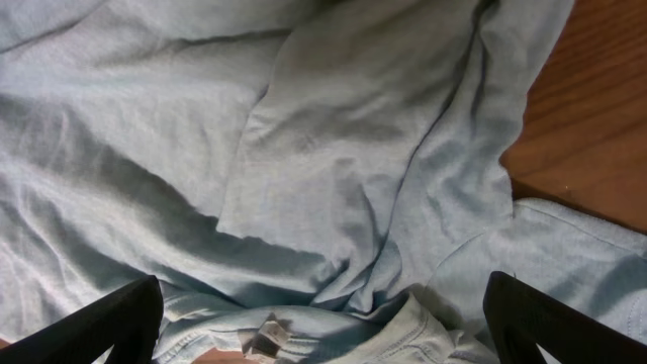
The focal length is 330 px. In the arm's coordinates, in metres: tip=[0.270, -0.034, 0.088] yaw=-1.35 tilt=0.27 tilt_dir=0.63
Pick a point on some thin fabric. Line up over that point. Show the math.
Thin fabric: at (255, 143)
Where the gripper would land: (340, 208)
Error right in the image ≈ -0.050 m
Error up in the image ≈ 0.038 m
Image right, in the arm's axes = (cos(yaw), sin(yaw)) = (cos(-1.35), sin(-1.35)) = (0.219, -0.976)
Image up, in the arm's axes = (-sin(yaw), cos(yaw)) = (0.976, 0.219)
Move = error right × image right + error up × image up = -0.050 × (0.219, -0.976) + 0.038 × (0.976, 0.219) = (0.026, 0.057) m
Target = tip + move = (0.270, -0.034) + (0.026, 0.057) = (0.296, 0.023) m
Length of the move = √(0.026² + 0.057²) = 0.063 m
Lined up before the move (within 0.02 m)? 0.063 ≥ 0.02, so no
